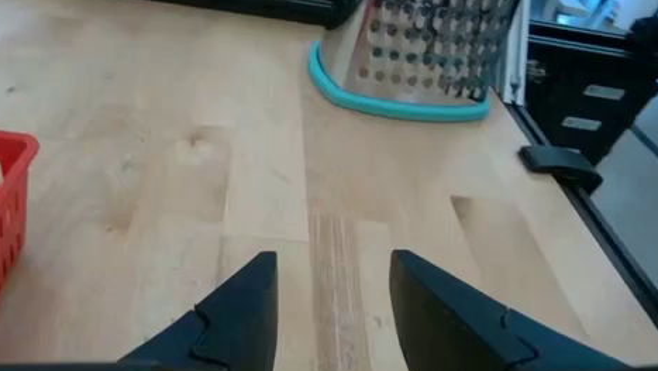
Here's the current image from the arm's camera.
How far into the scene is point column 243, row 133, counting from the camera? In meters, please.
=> Around 0.305 m.
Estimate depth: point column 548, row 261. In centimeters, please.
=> Around 27.3 cm.
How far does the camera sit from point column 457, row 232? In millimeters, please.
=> Around 276 mm.
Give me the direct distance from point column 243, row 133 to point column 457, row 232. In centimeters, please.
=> Around 15.0 cm.
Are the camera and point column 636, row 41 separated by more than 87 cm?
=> No.
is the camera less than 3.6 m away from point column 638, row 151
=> Yes.
